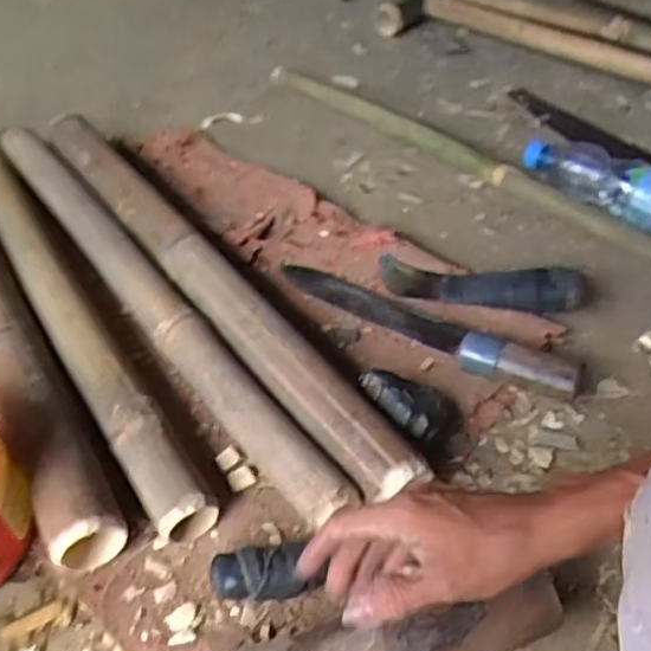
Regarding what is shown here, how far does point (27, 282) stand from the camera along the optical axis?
72.2 centimetres

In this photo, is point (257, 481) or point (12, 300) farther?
point (12, 300)

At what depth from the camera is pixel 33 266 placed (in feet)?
2.38

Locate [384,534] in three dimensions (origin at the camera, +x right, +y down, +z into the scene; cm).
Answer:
(3.2, 11.5, 40.3)

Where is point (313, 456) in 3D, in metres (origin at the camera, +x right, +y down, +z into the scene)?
(-0.009, 0.099, 0.559)

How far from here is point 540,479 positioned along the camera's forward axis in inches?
23.95

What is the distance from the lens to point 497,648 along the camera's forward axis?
1.566ft

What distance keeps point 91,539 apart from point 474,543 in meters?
0.29

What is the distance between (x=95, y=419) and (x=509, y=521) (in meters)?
0.38

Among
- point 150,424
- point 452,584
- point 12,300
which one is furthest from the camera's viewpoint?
point 12,300

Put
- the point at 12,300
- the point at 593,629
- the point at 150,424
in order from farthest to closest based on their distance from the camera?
the point at 12,300 > the point at 150,424 > the point at 593,629

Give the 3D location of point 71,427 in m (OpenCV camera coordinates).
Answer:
(-0.201, 0.081, 0.592)

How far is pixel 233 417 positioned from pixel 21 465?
164 millimetres

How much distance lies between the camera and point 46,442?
58.1 centimetres

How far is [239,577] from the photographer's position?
0.52 meters

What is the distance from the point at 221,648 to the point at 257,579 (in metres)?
0.05

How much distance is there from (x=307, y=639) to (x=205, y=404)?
0.768 ft

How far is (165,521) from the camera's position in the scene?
0.55 metres

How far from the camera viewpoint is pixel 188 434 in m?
0.62

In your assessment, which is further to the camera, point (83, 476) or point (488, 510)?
point (83, 476)

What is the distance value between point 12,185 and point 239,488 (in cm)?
45.9

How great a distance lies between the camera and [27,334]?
66.1 cm

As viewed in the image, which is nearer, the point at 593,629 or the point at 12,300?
the point at 593,629
